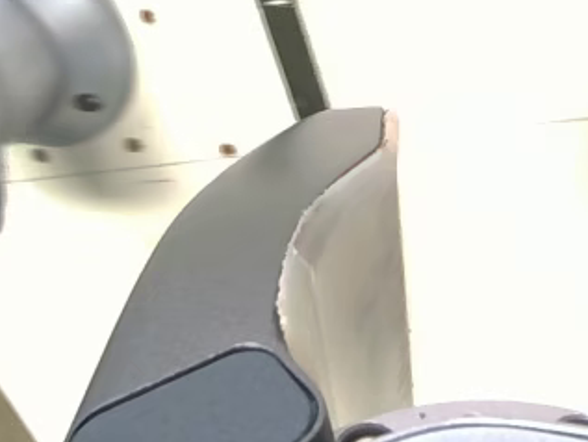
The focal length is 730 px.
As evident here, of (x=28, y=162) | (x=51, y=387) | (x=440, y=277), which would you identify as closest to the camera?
(x=440, y=277)

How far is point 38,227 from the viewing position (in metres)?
0.428

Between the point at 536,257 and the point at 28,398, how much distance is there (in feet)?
1.227

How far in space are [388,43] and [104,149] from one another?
6.39 inches

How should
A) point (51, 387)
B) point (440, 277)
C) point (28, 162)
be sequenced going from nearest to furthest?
1. point (440, 277)
2. point (28, 162)
3. point (51, 387)

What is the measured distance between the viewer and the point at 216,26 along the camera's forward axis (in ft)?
1.040

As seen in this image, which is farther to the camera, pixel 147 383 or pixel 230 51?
pixel 230 51

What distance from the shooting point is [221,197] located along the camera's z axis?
0.097 meters

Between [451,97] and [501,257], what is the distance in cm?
8.4

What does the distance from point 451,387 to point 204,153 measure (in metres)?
0.181

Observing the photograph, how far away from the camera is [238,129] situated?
1.128ft

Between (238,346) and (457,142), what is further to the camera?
(457,142)

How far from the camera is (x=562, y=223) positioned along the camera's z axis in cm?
31.2

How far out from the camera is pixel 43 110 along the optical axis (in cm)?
33.6

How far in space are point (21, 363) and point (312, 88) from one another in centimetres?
31.0

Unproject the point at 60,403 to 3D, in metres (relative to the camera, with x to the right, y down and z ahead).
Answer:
(-0.157, 0.124, 0.525)

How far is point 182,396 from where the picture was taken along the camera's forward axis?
2.86 inches

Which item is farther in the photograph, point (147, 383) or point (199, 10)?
point (199, 10)

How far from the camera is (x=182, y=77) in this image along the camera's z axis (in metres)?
0.338

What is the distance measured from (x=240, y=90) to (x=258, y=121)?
0.66 inches

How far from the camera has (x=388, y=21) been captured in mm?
288

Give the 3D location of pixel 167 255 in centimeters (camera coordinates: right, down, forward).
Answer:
(-1.5, 0.4, 9.1)

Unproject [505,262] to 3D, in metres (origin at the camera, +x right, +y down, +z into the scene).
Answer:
(0.100, 0.020, 0.334)
